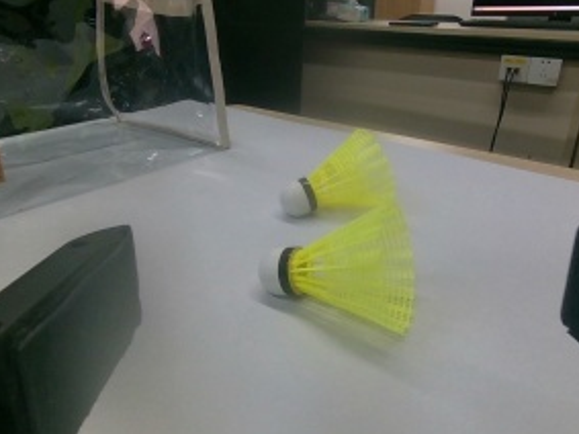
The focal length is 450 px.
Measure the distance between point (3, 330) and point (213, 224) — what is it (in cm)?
27.7

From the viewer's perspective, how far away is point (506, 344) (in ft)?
0.685

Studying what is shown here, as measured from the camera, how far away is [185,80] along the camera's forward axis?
17.67 inches

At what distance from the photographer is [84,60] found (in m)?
0.399

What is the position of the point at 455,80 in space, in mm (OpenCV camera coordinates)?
(471, -387, 1235)

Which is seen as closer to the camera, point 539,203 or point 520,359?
point 520,359

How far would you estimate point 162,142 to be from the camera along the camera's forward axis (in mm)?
520

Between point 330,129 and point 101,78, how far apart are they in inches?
10.61

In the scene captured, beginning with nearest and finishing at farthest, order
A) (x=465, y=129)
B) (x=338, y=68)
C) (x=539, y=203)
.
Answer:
(x=539, y=203)
(x=465, y=129)
(x=338, y=68)

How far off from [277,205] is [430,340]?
177mm

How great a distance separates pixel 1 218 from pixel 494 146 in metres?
1.200

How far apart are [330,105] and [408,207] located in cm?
126.7

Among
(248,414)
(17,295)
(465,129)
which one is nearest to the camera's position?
(17,295)

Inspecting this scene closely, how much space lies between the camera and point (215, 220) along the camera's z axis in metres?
0.335

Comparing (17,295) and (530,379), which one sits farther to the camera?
(530,379)

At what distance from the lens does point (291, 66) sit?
3.915ft

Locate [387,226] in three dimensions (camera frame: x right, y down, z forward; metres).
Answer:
(0.047, 0.004, 0.212)

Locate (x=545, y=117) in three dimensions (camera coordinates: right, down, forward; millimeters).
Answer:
(660, -256, 1108)

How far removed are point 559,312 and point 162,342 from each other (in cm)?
20.4

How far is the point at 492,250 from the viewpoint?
0.941 feet

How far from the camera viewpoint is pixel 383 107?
1415 millimetres

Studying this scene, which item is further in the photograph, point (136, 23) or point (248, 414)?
point (136, 23)

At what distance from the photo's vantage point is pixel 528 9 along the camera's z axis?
129.0cm
